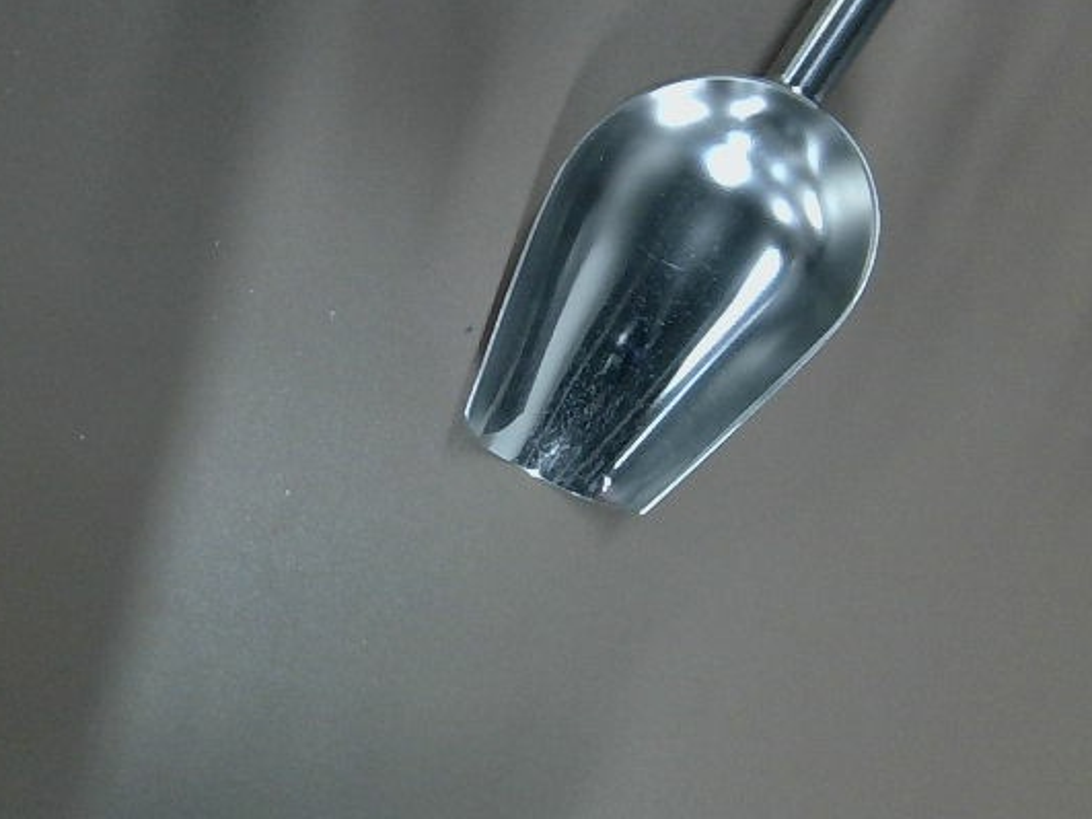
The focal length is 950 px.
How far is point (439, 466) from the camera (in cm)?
32.9
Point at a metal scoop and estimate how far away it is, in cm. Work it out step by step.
Position in the image: (698, 254)
Opposite edges: (683, 81), (869, 267)
Span in pixels = sqrt((869 - 683)^2 + (267 - 81)^2) = 263 px
Real span ≈ 7.9 cm
Depth = focal length * real span / span in pixels = 950 * 7.9 / 263 = 28.5 cm
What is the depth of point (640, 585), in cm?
34.3
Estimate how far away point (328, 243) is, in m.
0.312
